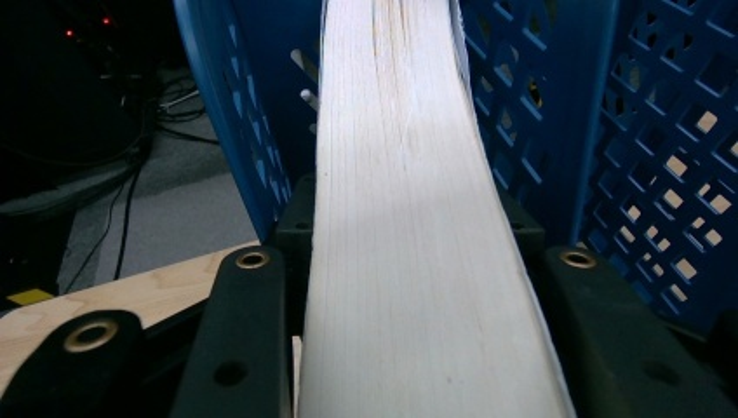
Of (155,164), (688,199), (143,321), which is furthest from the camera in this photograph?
(155,164)

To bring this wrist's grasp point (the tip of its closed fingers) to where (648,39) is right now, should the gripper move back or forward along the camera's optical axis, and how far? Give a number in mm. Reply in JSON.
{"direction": "forward", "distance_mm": 49}

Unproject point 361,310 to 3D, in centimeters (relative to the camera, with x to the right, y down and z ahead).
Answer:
(-0.1, 1.8, 6.6)

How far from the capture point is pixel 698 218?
159mm

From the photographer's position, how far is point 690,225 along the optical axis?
0.164m

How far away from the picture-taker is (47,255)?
3.852 ft

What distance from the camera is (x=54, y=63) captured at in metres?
1.129

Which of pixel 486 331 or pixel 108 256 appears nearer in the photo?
pixel 486 331

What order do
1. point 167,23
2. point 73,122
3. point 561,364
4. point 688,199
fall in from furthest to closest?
point 167,23
point 73,122
point 688,199
point 561,364

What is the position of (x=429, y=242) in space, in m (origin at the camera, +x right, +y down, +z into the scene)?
(0.012, 0.007, 0.074)

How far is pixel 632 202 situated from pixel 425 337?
0.185 meters

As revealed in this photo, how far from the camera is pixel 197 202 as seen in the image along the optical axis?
1279mm

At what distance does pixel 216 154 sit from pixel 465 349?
1.513 metres

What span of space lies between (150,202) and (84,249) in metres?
0.241

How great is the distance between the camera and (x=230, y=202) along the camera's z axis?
4.152ft

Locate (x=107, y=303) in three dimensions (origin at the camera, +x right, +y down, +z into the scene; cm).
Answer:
(-23.8, 8.6, 34.0)

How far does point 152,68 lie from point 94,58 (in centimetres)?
38.4

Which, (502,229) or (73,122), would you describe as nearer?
(502,229)

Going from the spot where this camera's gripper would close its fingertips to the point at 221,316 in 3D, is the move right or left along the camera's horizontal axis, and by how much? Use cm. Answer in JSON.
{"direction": "left", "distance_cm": 3.3}

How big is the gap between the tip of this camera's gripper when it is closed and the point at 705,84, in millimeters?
138

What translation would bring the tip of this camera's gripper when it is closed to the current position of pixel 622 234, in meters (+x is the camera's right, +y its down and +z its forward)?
(0.128, 0.006, 0.091)

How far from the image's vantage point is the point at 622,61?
175mm

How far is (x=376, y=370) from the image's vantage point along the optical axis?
2.37 inches

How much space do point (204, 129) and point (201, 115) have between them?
0.333ft

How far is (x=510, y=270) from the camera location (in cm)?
7.0

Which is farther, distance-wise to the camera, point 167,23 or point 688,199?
point 167,23

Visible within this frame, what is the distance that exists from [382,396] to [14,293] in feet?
4.546
